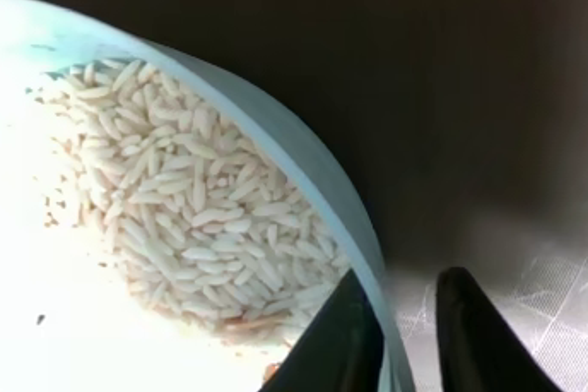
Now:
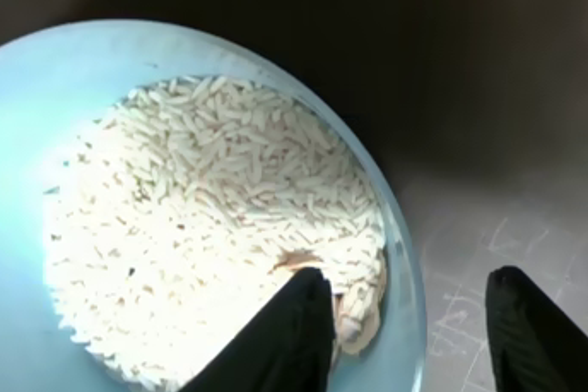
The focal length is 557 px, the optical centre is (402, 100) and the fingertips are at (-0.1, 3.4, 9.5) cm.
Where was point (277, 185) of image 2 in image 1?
[227, 214]
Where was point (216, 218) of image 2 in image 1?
[145, 256]
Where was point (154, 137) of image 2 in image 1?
[65, 143]
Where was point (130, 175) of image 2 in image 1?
[37, 191]
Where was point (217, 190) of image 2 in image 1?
[147, 218]
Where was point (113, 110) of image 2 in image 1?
[10, 104]
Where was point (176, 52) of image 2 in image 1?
[73, 35]
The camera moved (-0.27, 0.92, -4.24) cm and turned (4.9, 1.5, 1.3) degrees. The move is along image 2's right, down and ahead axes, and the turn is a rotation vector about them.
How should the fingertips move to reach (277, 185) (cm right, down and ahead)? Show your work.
Same point in image 1: (227, 214)
Lens distortion: small
With the camera's turn undone = (227, 214) rotated by (-4.9, -1.5, -1.3) degrees = (210, 270)
Disparity in y = 270 − 185 = 85 px
Pixels from centre = 270 − 100 = 170 px
Depth = (focal length × move down − pixels from centre × move ahead) / disparity = (557 × 0.92 − 170 × (-4.24)) / 85 = (512.44 − (-720.8)) / 85 = 1233.24 / 85 = 14.5 cm
Right of the camera = (x − centre x) × depth / focal length = (277 − 402) × 14.5 / 557 = -3.3 cm
Down from the camera = (y − centre y) × depth / focal length = (185 − 100) × 14.5 / 557 = 2.2 cm
Offset = (right, down, depth) − fingertips = (-3.3, 2.2, 14.5) − (-0.1, 3.4, 9.5) = (-3.2, -1.2, 5.0) cm
Between the fingers? no
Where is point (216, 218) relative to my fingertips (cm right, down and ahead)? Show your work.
Same point in image 1: (145, 256)
Lens distortion: small
With the camera's turn undone = (145, 256) rotated by (-4.9, -1.5, -1.3) degrees = (124, 317)
Disparity in y = 317 − 218 = 99 px
Pixels from centre = 317 − 100 = 217 px
Depth = (focal length × move down − pixels from centre × move ahead) / disparity = (557 × 0.92 − 217 × (-4.24)) / 99 = (512.44 − (-920.08)) / 99 = 1432.52 / 99 = 14.5 cm
Right of the camera = (x − centre x) × depth / focal length = (216 − 402) × 14.5 / 557 = -4.8 cm
Down from the camera = (y − centre y) × depth / focal length = (218 − 100) × 14.5 / 557 = 3.1 cm
Offset = (right, down, depth) − fingertips = (-4.8, 3.1, 14.5) − (-0.1, 3.4, 9.5) = (-4.7, -0.3, 5.0) cm
Between the fingers? no
